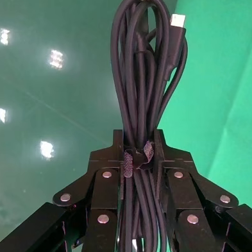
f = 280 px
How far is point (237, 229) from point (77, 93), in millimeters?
451 millimeters.
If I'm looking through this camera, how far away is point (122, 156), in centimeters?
14.2 centimeters.
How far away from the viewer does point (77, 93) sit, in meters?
0.518 meters.
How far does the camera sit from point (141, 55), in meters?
0.149 meters.
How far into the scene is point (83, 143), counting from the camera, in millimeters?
537 millimeters.
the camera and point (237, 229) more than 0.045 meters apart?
Yes.
